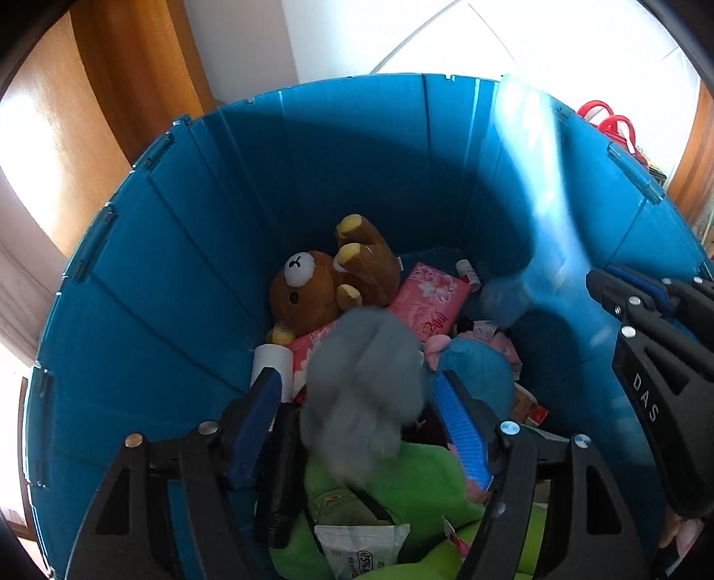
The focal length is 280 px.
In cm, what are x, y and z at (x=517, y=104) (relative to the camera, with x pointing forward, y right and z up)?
(20.7, 18.1, 22.2)

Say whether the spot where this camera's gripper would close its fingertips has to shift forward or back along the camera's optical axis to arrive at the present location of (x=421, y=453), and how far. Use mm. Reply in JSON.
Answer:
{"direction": "forward", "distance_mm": 46}

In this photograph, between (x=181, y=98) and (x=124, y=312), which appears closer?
(x=124, y=312)

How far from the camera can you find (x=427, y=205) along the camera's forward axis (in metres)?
0.387

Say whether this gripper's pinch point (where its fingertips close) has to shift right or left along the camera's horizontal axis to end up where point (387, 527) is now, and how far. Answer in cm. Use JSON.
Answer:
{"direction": "right", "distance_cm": 2.4}

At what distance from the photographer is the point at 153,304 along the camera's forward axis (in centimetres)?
16.1

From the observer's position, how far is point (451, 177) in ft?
1.143

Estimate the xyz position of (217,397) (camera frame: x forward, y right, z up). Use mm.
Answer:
(217, -127, -88)

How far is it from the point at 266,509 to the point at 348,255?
27.0cm

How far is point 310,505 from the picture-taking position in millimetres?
196

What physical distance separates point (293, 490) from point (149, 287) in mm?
206

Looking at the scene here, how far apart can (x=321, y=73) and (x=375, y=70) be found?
3.60 inches

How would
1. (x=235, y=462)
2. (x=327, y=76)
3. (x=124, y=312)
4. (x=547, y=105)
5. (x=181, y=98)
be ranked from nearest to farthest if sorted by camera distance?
(x=235, y=462) → (x=124, y=312) → (x=547, y=105) → (x=181, y=98) → (x=327, y=76)

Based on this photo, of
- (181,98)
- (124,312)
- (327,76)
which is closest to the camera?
(124,312)

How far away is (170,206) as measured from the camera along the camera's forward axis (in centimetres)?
18.9

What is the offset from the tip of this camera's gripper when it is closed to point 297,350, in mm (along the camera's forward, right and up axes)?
(177, -68, -21)

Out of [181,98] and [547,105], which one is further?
[181,98]

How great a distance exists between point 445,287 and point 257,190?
285 millimetres

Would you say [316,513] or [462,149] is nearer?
[316,513]

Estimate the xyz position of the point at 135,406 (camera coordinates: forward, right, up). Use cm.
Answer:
(12.3, -14.1, -6.7)

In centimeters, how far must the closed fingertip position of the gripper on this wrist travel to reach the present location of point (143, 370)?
14.4

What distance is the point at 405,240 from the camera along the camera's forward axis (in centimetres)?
43.7

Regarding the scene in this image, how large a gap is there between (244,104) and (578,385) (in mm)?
469

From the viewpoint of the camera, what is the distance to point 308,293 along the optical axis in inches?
12.68

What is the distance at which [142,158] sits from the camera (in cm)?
15.8

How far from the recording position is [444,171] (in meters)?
0.341
